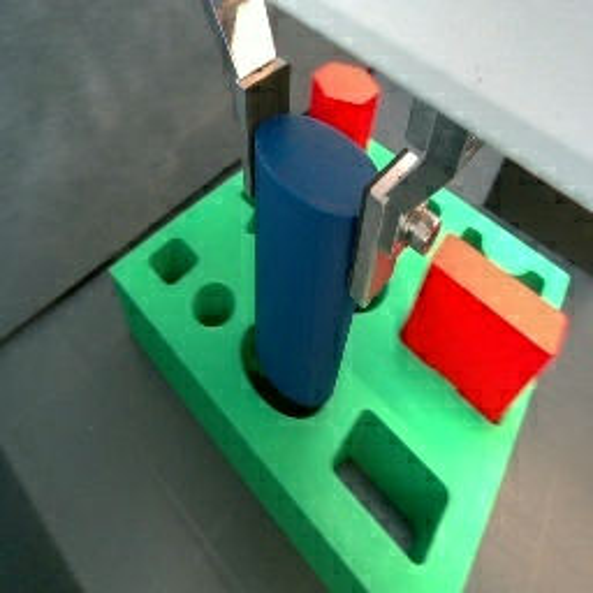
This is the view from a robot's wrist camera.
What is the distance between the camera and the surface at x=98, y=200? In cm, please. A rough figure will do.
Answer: Around 29 cm
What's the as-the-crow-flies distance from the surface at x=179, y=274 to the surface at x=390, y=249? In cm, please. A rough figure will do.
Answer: Around 19 cm
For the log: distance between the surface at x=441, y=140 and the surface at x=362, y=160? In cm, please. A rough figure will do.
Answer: Around 5 cm
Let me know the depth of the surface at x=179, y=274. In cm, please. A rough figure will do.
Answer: Around 27 cm
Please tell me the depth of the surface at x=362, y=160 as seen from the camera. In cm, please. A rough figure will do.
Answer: Around 14 cm
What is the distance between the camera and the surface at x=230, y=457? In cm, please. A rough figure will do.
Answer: Around 22 cm
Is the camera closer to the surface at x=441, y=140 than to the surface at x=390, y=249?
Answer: Yes
